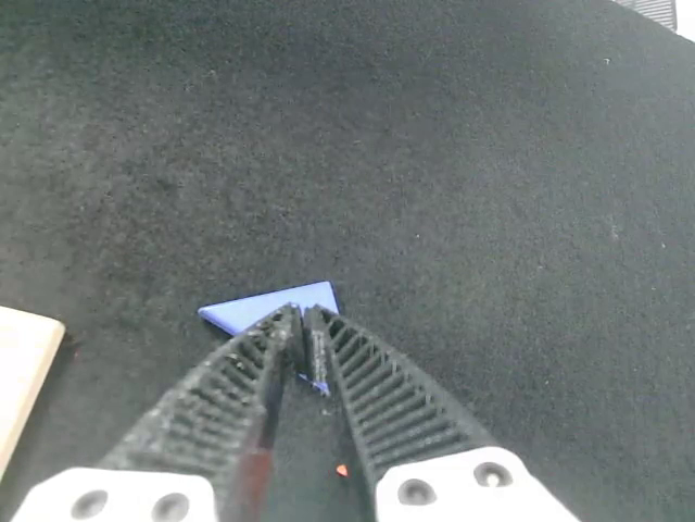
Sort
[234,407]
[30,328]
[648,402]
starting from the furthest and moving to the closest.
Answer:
[648,402], [30,328], [234,407]

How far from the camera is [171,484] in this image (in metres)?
0.074

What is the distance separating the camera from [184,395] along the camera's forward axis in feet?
0.310

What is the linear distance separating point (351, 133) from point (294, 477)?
0.143 metres

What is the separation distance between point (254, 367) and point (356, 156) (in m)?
0.133

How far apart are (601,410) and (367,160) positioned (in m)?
0.140

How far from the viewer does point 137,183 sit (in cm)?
19.2

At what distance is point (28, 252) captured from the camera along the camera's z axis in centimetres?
17.3

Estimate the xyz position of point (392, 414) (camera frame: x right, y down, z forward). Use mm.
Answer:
(10, 30, 92)

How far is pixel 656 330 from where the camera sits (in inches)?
8.59

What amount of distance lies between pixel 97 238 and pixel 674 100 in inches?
12.02

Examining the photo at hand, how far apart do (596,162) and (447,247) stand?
0.100 m

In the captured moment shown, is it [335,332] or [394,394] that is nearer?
[394,394]

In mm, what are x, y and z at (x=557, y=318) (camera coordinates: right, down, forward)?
(91, 27, 209)

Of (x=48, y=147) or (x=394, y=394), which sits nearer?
(x=394, y=394)

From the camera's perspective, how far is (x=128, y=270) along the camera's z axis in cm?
17.8

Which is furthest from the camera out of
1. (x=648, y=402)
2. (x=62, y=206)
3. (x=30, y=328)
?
(x=648, y=402)

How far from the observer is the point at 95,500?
0.073m

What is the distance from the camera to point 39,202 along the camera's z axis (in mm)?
181

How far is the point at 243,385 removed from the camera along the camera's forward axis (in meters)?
0.100

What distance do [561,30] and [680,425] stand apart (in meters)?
0.212

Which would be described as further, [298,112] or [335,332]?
[298,112]

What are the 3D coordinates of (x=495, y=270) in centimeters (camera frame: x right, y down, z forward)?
(6.6, 0.7, 21.2)
